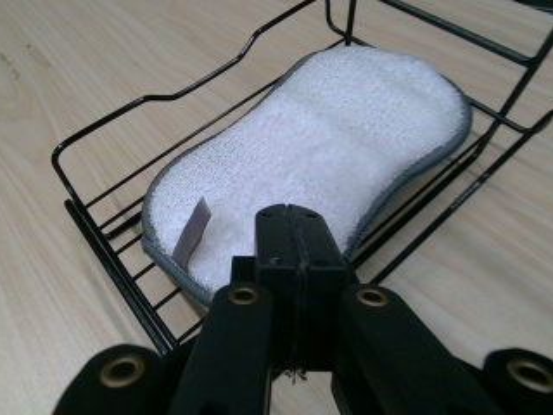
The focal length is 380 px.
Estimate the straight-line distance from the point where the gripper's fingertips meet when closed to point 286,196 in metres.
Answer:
0.045

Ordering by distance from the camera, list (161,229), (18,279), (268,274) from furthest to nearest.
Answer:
(18,279)
(161,229)
(268,274)

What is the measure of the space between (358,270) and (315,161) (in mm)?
63

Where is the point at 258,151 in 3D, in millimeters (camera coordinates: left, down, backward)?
(9, -26, -171)

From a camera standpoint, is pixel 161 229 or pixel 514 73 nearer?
pixel 161 229

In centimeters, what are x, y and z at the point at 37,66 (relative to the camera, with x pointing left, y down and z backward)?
(20.6, -12.2, -30.7)

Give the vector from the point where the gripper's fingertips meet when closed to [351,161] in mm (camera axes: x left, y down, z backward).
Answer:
(-32, -28, -53)

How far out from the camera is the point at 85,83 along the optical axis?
0.949 feet

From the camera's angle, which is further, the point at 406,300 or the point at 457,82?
the point at 457,82

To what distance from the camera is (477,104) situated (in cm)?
20.4

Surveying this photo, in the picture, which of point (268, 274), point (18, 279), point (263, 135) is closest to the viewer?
point (268, 274)

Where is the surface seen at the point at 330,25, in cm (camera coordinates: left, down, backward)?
(-3.5, -12.0, -24.9)

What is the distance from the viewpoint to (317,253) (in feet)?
0.275

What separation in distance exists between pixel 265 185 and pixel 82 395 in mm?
118

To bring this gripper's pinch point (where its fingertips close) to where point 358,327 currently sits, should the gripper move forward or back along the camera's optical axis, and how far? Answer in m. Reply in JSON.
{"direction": "back", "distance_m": 0.048}

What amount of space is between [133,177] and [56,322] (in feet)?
0.314

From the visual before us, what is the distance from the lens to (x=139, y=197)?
225 millimetres

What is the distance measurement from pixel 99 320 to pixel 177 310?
1.60 inches

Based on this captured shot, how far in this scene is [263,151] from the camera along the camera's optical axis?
171 mm

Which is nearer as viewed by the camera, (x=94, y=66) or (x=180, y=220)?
(x=180, y=220)

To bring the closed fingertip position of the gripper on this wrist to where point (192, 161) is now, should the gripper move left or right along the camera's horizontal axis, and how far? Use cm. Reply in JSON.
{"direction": "left", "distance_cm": 3.9}

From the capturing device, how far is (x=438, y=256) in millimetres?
195

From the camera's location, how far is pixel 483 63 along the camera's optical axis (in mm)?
274

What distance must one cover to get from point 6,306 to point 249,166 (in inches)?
6.06

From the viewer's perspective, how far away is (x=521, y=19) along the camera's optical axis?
29.8cm

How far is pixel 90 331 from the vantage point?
182mm

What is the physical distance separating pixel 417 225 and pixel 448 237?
16 mm
